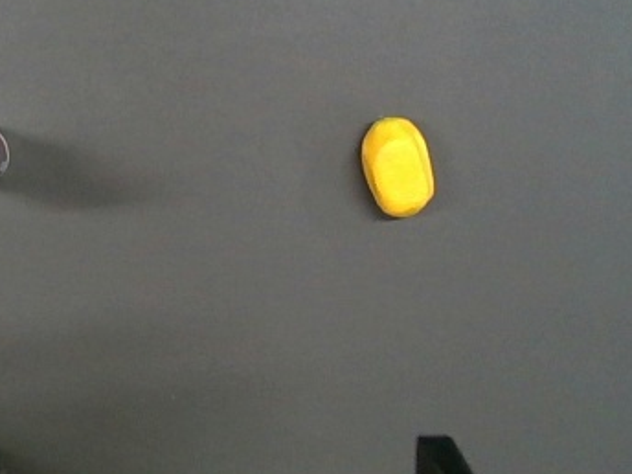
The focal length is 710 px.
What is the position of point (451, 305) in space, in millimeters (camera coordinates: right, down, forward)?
(115, 59, 632)

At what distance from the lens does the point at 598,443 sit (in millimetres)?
680

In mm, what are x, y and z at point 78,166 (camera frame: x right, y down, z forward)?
(-197, -58, 568)

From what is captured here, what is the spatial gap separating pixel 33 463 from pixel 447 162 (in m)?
0.451

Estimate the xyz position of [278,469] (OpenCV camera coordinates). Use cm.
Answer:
(-3.6, 21.0, 64.9)

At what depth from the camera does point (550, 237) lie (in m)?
0.629

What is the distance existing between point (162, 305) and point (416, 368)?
0.230 meters

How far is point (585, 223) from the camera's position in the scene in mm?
629

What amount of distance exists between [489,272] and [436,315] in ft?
0.191

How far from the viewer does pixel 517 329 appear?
64.5cm

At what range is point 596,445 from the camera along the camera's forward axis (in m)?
0.680

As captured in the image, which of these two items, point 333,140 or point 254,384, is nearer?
point 333,140

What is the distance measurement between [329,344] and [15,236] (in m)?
0.285

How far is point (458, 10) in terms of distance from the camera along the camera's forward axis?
576 millimetres

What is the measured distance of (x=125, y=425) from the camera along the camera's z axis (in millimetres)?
623

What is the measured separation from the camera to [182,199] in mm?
584

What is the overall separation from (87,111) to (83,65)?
0.037m

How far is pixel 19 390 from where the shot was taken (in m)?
0.605

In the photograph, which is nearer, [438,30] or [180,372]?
[438,30]

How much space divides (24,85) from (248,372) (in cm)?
30.8
